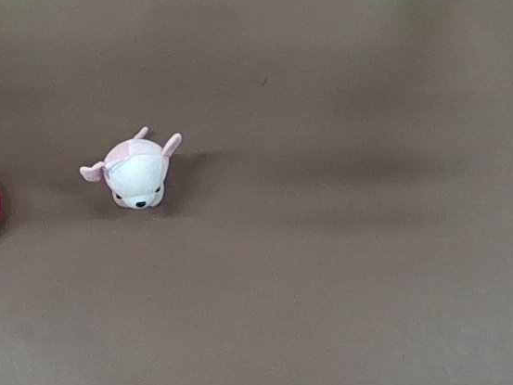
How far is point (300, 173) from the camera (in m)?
1.127
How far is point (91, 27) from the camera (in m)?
1.243
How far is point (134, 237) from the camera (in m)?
1.090
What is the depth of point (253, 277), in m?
1.061
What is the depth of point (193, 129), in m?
1.162
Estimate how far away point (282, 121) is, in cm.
116.5
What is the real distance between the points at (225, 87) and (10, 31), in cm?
45.5
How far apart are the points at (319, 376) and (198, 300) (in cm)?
23.4
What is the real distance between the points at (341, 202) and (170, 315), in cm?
36.7
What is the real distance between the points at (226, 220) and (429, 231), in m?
0.358
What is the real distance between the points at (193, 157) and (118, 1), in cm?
37.9
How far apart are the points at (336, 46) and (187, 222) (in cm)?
46.4
